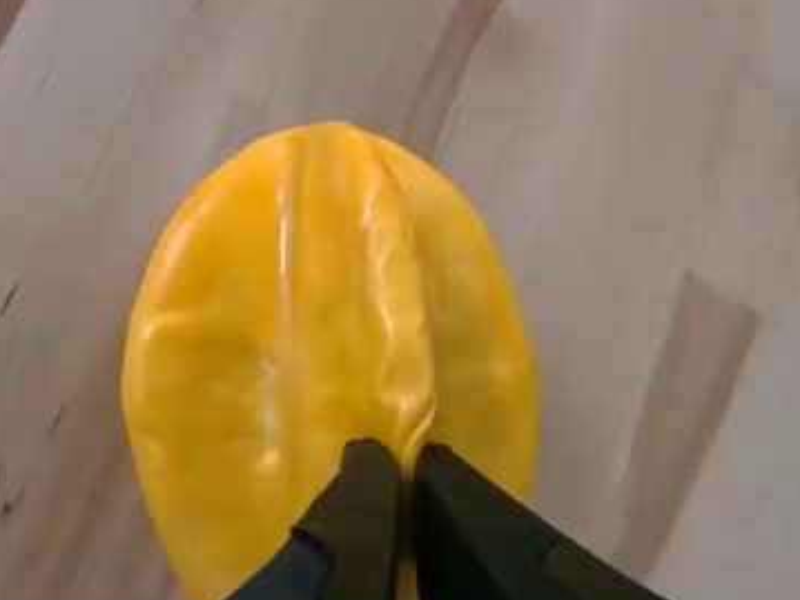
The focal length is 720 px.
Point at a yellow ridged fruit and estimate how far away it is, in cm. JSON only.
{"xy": [328, 324], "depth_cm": 11.4}
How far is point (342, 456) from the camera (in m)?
0.11
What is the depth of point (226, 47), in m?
0.18
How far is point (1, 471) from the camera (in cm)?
15.4
